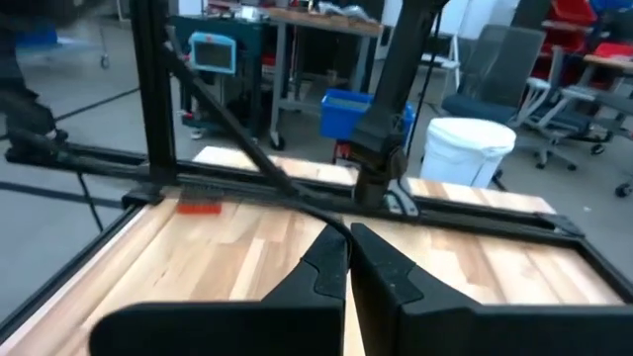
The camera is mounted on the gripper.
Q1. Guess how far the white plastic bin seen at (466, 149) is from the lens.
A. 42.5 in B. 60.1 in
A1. B

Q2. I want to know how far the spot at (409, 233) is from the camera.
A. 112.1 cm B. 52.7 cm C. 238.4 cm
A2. B

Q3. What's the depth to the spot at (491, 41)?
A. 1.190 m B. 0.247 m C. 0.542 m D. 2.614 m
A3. D

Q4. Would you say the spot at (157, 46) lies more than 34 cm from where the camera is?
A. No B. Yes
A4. B

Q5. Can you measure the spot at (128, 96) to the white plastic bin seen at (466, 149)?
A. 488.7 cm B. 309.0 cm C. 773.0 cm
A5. B

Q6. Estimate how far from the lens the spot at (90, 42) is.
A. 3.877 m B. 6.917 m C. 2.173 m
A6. A

